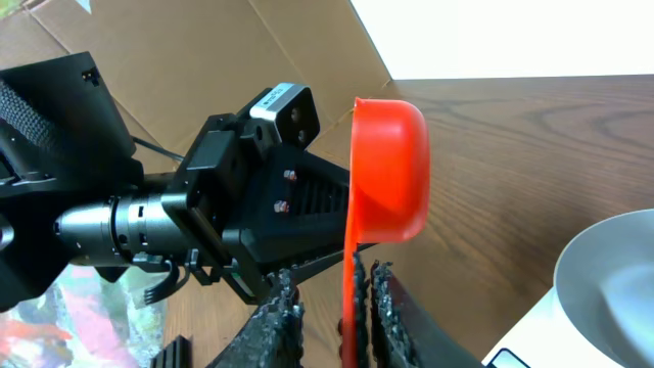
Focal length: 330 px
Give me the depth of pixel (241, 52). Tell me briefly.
81.1 centimeters, roughly.
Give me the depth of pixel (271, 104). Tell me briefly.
20.1 centimeters, roughly.
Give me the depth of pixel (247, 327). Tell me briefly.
7.0 centimeters, roughly.
